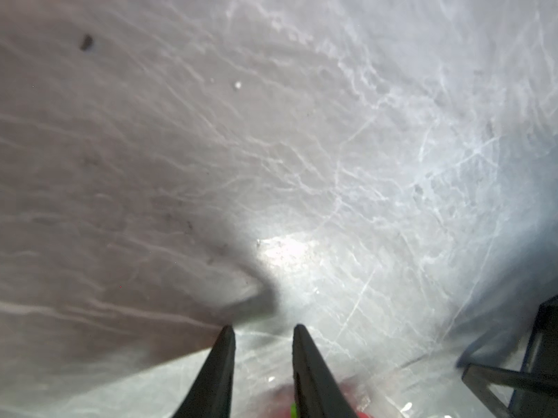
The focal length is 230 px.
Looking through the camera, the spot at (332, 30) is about 8.1 cm away.
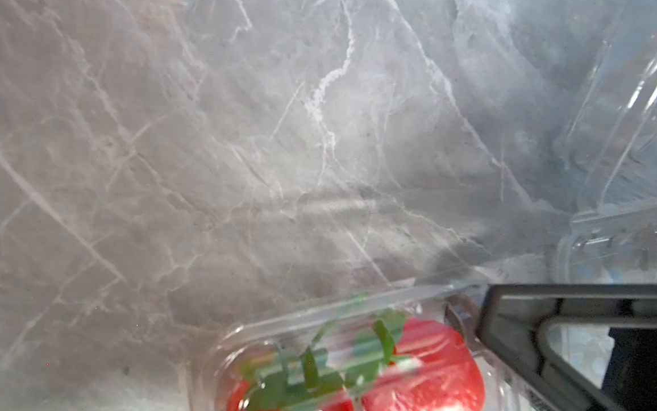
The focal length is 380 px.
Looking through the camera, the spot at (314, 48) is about 14.0 cm away.
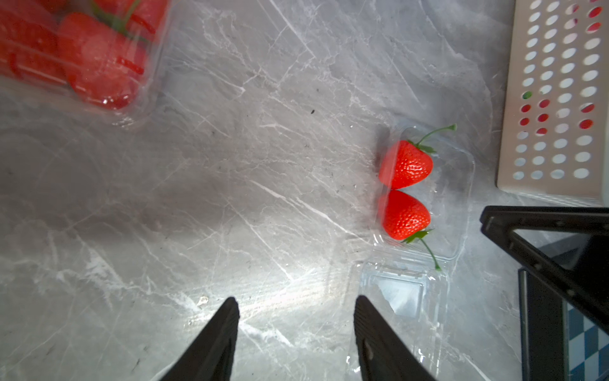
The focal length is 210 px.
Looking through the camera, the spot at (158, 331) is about 15.0 cm away.
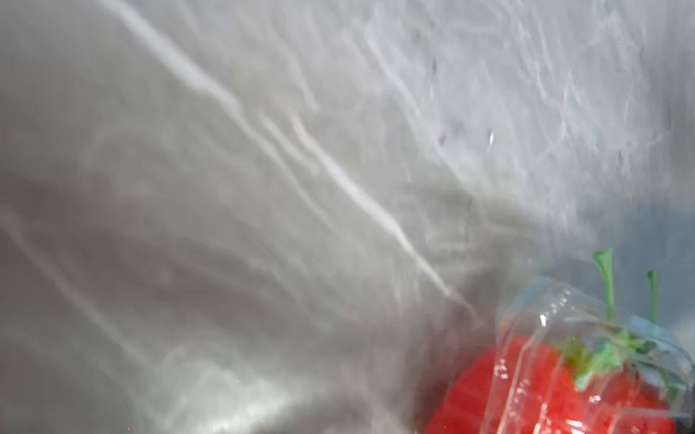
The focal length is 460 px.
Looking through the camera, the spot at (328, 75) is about 9.1 cm away.
